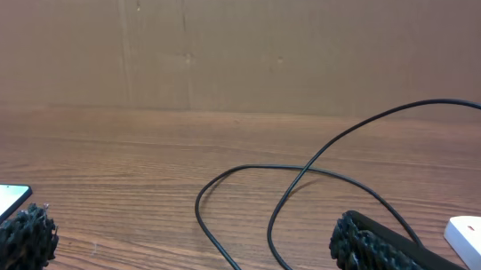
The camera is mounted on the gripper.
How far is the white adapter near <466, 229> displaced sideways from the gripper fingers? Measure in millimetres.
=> 265 mm right.
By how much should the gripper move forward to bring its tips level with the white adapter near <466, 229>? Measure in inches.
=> About 5.7 in.
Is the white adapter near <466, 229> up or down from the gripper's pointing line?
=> Down.
